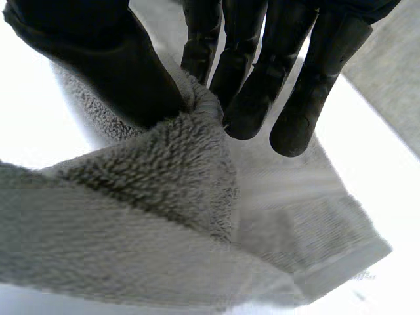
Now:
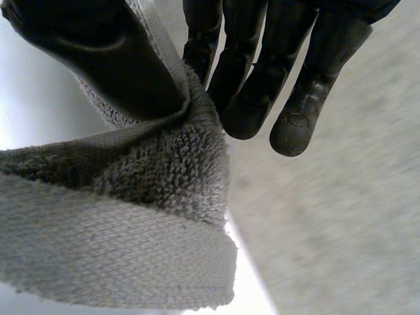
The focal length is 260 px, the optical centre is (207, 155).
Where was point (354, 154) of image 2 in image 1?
out of view
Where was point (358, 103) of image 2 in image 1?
out of view
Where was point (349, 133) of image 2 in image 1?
out of view
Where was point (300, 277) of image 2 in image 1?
out of view
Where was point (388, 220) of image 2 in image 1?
out of view
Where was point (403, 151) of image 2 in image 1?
out of view
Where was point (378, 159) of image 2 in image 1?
out of view
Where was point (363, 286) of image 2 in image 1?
out of view
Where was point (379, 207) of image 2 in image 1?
out of view
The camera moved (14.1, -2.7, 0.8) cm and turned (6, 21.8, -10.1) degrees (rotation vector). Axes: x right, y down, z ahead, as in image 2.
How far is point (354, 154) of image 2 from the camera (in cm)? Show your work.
In image 1: out of view, so can't triangulate
Estimated depth ≈ 51.4 cm
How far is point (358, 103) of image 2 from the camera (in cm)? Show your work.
In image 1: out of view, so can't triangulate
Estimated depth ≈ 51.5 cm
